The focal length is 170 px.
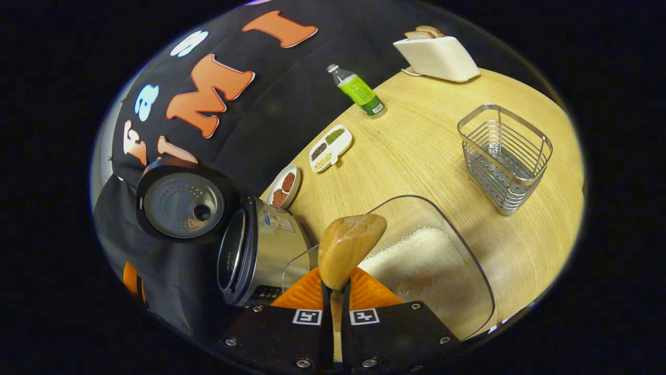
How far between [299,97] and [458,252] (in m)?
0.658

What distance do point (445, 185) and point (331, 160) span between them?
11.55 inches

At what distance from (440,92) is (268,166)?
724 mm

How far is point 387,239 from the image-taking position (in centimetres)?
22.7

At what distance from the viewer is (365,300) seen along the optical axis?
7.9 cm

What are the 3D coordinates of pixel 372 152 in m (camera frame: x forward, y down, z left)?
(0.345, -0.098, -0.085)

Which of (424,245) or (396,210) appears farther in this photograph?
(396,210)

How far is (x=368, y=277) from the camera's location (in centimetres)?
10.9

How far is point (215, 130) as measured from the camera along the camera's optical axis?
50.3cm

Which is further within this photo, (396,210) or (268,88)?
(268,88)

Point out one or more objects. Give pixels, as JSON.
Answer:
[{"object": "wooden spoon", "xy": [348, 248]}]

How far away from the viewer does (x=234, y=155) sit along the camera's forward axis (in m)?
0.618

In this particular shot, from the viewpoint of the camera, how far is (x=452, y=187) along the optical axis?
18.9 cm

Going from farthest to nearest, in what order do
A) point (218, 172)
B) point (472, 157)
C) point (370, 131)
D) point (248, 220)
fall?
point (370, 131)
point (218, 172)
point (248, 220)
point (472, 157)

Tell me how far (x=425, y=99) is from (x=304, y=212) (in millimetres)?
450

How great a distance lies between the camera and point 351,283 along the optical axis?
0.328 ft

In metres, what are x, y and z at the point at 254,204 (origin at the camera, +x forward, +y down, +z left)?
(0.249, 0.024, 0.129)

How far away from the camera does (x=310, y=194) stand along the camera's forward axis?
1.451 feet
